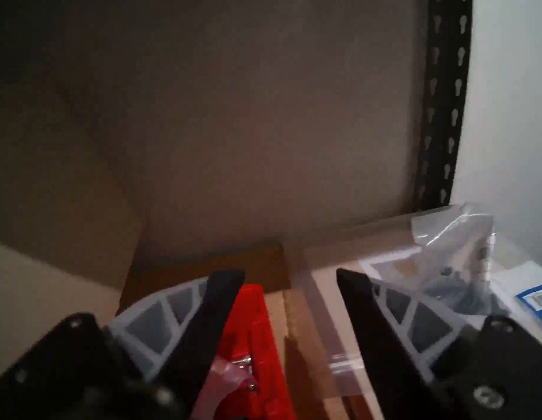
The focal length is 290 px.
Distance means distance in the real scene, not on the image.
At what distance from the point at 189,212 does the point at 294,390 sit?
0.239m

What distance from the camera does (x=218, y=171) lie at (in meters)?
0.353

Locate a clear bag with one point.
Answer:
(221,380)

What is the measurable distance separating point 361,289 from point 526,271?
0.800ft

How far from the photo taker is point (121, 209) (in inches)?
11.32

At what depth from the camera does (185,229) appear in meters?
0.380

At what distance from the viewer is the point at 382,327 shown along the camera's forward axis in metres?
0.083

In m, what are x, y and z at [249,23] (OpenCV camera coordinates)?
(-0.024, -0.194, 0.282)

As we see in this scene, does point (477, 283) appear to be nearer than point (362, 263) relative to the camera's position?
Yes

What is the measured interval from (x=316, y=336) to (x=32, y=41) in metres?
0.386

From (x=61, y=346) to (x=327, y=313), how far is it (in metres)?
0.198

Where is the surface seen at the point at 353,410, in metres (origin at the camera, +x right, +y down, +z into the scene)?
(0.059, 0.148, 0.197)

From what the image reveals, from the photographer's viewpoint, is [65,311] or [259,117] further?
[259,117]

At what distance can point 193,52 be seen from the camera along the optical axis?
0.286m

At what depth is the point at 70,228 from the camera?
7.75 inches

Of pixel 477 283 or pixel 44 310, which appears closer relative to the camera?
pixel 44 310

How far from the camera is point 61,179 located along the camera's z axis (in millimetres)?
210

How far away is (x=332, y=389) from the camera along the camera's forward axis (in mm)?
177
